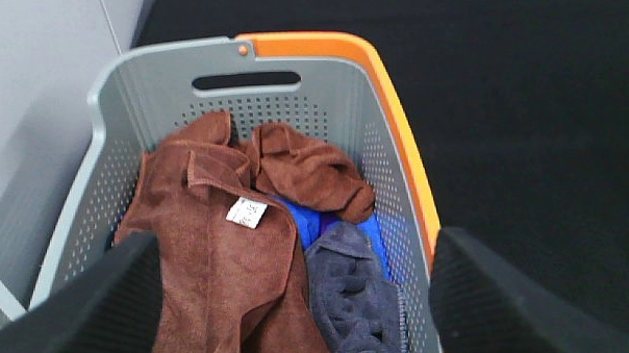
Q: Which way is the blue cloth located at (x=311, y=220) from the gripper, left or right?
A: Right.
Q: In this wrist-cam shot, is the grey-blue cloth located at (x=365, y=311) on the left or the right side of the fingers?
A: Right.
Q: Would moving the gripper 600 mm in its pointing direction leave it still before the grey-blue cloth located at (x=365, y=311)?
A: No.
Q: How does the arm need to move the fingertips, in the gripper frame, to reach the towel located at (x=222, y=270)?
A: 54 mm left / 177 mm down / 245 mm forward.
Q: Would the gripper have to move left or right to meet the small white tag?
A: Left.
Q: Could you estimate how far the small white tag is from the camera?
A: 455 mm.
